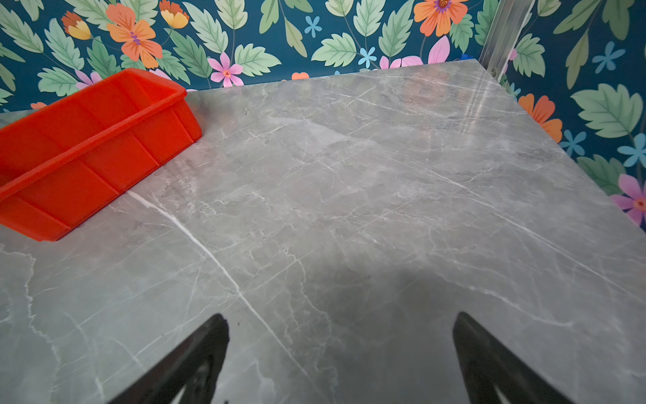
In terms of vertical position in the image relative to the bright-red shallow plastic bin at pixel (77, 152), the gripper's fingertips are further down.
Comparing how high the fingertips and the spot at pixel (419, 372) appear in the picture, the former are higher.
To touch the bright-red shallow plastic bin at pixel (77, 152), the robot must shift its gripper 232 mm left, 31 mm up and 139 mm forward.
